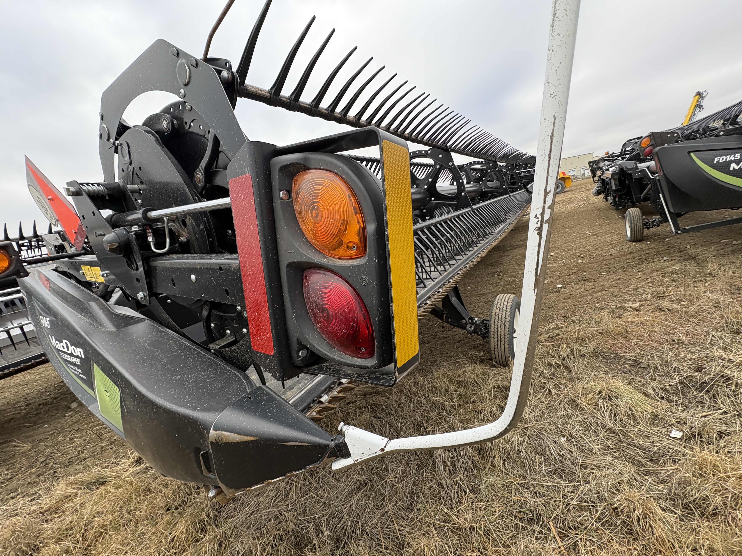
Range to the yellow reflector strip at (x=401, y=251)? The camera depth at the yellow reflector strip at (x=401, y=251) is 17.7in.
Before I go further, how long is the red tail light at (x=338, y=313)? The maximum extent of the red tail light at (x=338, y=313) is roughly 4.7in.
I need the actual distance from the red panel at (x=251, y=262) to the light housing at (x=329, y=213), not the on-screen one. The straight-line distance between the red panel at (x=251, y=262) and the light housing at (x=329, y=213) is 4.6in.
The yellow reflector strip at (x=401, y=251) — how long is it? The length of the yellow reflector strip at (x=401, y=251) is about 8.9in.
